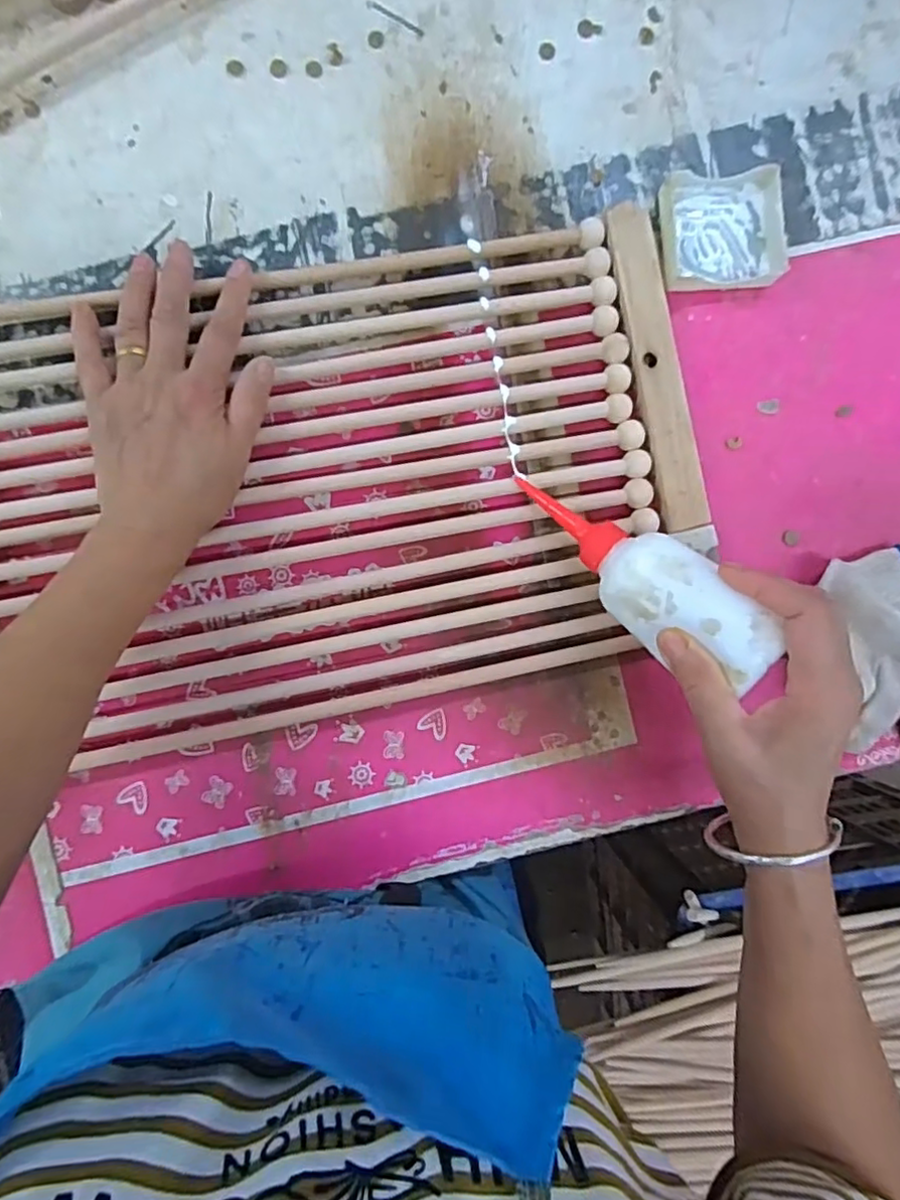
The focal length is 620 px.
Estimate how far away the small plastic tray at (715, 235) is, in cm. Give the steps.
Endpoints: (660, 227), (785, 227)
True size ≈ 8.4 cm
Size in the image = 785 - 660 = 125 px
Distance = focal length * true size / size in the image = 620 * 8.4 / 125 = 41.7 cm
